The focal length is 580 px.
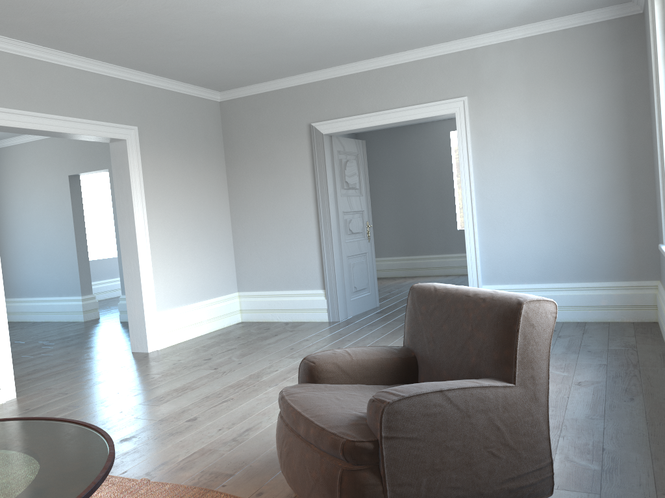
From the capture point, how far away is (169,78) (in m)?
5.96

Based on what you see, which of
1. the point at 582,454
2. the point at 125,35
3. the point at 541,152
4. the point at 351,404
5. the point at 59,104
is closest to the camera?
the point at 351,404

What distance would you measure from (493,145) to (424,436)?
4.16 metres

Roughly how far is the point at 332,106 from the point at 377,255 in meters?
4.65

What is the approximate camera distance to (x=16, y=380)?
4.90 m

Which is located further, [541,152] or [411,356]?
[541,152]

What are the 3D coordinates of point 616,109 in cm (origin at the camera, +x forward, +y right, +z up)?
(503, 248, 119)

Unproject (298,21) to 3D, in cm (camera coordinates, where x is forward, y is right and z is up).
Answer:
(460, -27, 180)

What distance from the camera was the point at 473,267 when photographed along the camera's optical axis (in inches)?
223

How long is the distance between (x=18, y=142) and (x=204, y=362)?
5.56 m

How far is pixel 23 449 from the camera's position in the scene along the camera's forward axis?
185 cm

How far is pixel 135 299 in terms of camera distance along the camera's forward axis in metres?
5.62

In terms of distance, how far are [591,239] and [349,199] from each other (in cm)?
266

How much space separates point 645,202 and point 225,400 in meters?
3.89

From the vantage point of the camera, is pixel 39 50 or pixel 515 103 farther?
pixel 515 103

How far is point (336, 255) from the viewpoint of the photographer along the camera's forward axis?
6.38 metres

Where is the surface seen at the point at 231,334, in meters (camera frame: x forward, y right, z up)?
(6.18, -1.08, -0.96)

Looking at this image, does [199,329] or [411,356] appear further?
[199,329]

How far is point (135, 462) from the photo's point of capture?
291 cm

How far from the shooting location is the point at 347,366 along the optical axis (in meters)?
2.47

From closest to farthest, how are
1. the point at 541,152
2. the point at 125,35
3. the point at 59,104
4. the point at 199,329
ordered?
1. the point at 125,35
2. the point at 59,104
3. the point at 541,152
4. the point at 199,329

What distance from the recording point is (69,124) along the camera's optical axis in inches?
194

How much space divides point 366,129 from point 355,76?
1.85ft
